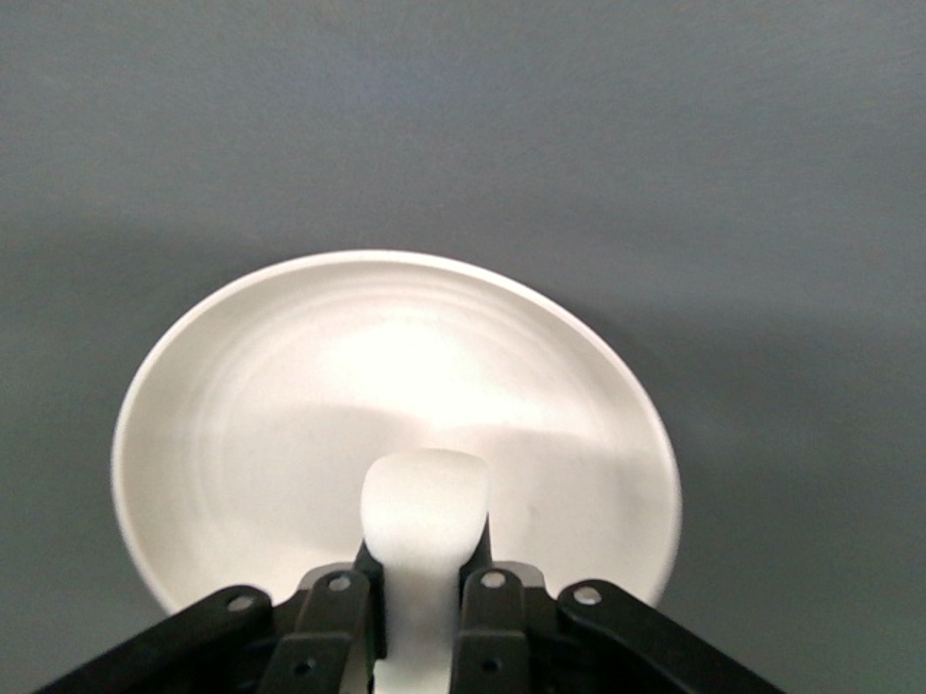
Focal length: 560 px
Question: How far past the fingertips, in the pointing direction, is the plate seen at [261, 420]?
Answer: The remaining forward travel before the fingers are even with the plate seen at [261, 420] is 4.0 centimetres.

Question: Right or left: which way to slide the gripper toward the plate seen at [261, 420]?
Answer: Relative to the gripper, the plate seen at [261, 420] is on the left.

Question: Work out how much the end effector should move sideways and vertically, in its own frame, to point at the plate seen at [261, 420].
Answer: The sideways and vertical offset from the gripper's axis to the plate seen at [261, 420] is 6.4 centimetres to the left and 3.5 centimetres up.

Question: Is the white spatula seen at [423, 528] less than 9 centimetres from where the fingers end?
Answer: Yes

